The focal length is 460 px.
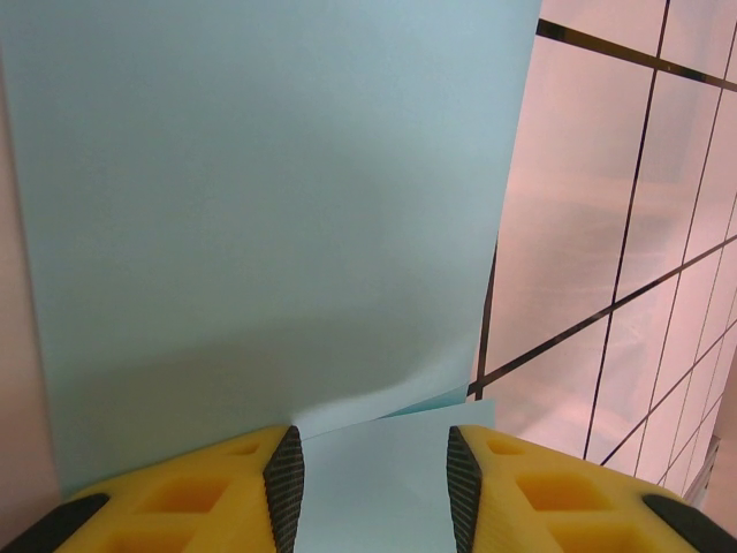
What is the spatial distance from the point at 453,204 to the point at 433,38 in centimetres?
3.7

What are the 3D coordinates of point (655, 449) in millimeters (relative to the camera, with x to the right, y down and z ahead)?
(216, 128, 337)

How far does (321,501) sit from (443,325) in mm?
52

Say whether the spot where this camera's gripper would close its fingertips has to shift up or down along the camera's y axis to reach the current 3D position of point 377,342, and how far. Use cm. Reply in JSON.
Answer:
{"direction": "up", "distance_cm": 2.0}

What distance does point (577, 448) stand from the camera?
217 millimetres

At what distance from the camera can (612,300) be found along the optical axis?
20.0 cm

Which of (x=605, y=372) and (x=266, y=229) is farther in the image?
(x=605, y=372)

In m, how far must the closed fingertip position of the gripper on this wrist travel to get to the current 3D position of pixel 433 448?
0.044

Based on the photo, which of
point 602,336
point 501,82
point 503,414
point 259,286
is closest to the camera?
point 259,286

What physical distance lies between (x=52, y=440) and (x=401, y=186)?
0.247 ft

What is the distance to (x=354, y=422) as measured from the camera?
0.105 meters

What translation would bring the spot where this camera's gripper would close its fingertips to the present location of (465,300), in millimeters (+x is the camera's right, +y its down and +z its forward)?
(26, -29, 30)

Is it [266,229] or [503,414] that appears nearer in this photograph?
[266,229]

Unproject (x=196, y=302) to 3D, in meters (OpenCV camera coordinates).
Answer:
(-0.027, 0.004, 0.073)

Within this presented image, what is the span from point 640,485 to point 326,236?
0.065m

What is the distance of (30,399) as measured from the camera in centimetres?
6.1

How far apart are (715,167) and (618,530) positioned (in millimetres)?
288

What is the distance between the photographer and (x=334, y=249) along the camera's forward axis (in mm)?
90

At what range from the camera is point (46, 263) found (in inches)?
2.30

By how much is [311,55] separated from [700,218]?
282mm

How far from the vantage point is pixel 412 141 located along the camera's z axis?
9.7 cm

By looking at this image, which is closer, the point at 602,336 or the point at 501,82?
the point at 501,82

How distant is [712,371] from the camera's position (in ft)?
1.386

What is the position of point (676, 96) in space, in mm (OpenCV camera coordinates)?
(134, -79, 194)

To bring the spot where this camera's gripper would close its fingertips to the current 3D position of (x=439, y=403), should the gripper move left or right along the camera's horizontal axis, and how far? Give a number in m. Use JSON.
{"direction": "right", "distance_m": 0.019}

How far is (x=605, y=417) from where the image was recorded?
0.235 meters

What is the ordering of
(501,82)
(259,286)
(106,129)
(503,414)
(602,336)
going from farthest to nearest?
(602,336) → (503,414) → (501,82) → (259,286) → (106,129)
